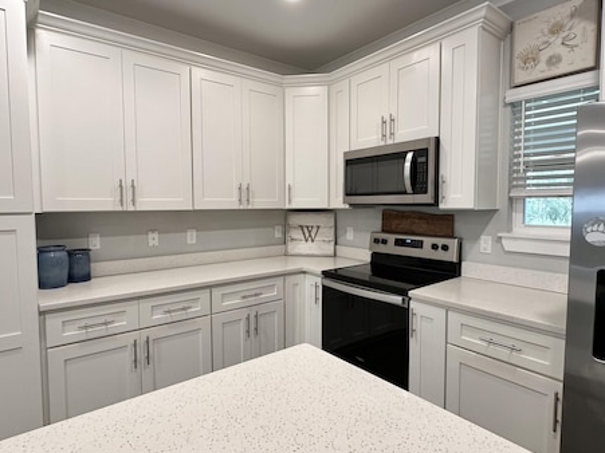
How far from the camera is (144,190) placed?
7.55 ft

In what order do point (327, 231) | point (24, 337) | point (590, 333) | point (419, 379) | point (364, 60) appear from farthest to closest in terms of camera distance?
point (327, 231) > point (364, 60) > point (419, 379) > point (24, 337) > point (590, 333)

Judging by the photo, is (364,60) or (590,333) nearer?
(590,333)

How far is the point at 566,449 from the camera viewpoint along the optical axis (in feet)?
4.69

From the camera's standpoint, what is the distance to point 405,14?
2.48 meters

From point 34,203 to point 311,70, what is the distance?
8.81ft

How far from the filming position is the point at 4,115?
1585 millimetres

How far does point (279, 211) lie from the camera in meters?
3.39

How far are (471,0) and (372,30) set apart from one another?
0.67 metres

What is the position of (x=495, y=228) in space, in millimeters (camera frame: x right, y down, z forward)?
(1169, 12, 2265)

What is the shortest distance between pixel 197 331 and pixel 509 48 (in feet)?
8.26

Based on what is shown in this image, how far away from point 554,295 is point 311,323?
4.78 feet

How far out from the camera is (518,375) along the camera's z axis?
1621 mm

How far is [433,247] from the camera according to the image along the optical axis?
2.50 m

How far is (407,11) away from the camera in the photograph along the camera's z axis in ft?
8.02

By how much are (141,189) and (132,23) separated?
1.20 m

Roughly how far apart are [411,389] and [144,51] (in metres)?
2.56

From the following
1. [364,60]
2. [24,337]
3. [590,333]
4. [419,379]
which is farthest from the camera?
[364,60]

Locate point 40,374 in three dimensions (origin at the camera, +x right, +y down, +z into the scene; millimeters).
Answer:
(-1270, 719, 1716)

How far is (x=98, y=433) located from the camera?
72cm

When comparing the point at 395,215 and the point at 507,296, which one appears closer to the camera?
the point at 507,296

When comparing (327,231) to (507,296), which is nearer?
(507,296)

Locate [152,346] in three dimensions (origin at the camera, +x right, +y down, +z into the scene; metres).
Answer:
(-0.87, 0.69, 2.06)
